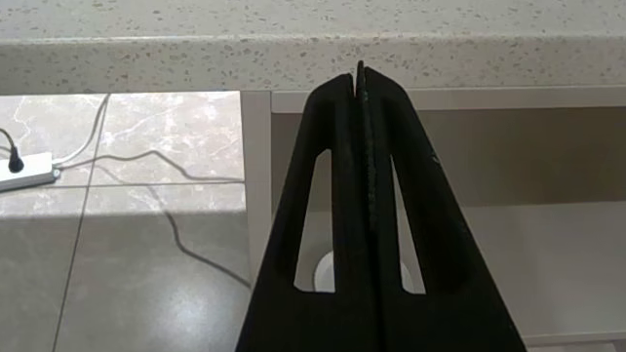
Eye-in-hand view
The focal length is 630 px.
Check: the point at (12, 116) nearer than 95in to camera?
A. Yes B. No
A. Yes

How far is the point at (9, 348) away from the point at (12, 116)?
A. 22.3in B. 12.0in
A. 22.3in

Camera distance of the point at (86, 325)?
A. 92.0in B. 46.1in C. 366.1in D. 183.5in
B. 46.1in

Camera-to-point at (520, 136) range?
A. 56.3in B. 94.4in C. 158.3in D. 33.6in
D. 33.6in

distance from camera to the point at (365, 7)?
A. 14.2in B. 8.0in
A. 14.2in

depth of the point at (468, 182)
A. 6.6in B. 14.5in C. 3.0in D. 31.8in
D. 31.8in

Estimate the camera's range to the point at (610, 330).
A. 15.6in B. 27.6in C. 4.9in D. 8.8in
B. 27.6in

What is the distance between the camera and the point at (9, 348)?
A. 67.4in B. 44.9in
B. 44.9in

